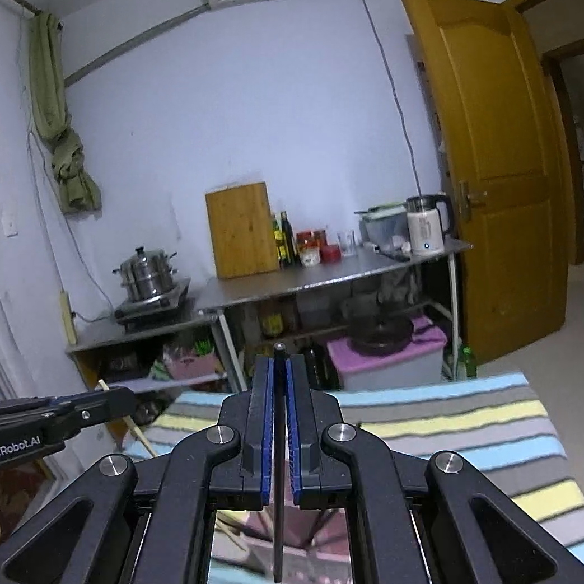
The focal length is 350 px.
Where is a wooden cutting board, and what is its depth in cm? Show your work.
Position in the image: (244, 248)
Edge pixels: (210, 235), (272, 225)
Apparent size = sqrt((272 - 210)^2 + (235 - 225)^2) = 63 px
Actual size ≈ 31.2 cm
Depth = focal length * actual size / apparent size = 350 * 31.2 / 63 = 173.3 cm
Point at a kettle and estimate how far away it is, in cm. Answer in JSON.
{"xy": [425, 223], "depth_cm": 128.4}
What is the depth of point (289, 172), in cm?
165.7
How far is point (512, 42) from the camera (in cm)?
115.4
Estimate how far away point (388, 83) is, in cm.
154.7
